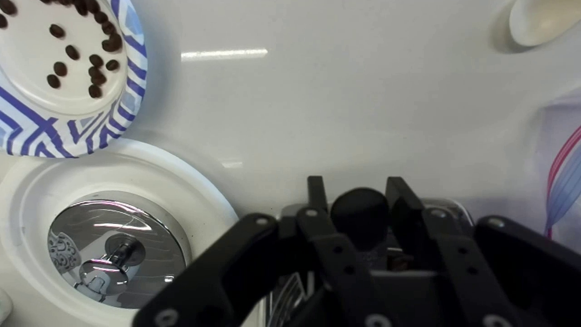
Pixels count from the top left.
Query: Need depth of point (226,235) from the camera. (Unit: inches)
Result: around 4.4 in
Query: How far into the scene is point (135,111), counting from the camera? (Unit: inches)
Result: around 9.1 in
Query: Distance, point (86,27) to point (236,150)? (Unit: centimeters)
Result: around 13.8 cm
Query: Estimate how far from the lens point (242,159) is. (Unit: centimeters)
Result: around 28.1 cm
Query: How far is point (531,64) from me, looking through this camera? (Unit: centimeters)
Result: around 23.8 cm
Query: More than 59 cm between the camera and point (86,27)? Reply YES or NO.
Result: NO
